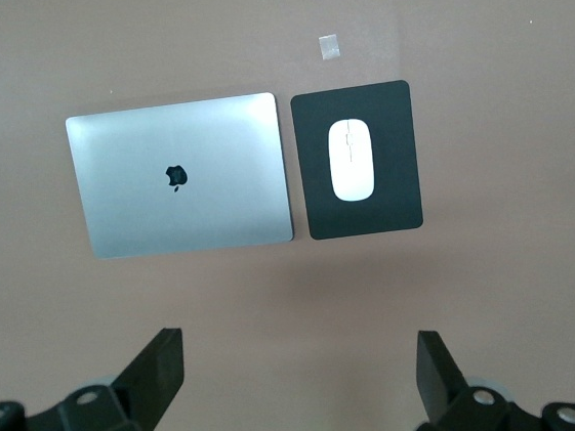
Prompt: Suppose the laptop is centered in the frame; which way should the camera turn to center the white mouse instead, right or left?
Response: Right

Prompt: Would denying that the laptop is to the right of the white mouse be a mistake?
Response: No

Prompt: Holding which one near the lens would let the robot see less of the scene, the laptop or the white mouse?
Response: The laptop

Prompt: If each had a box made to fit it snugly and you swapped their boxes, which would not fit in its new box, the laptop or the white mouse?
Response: The laptop

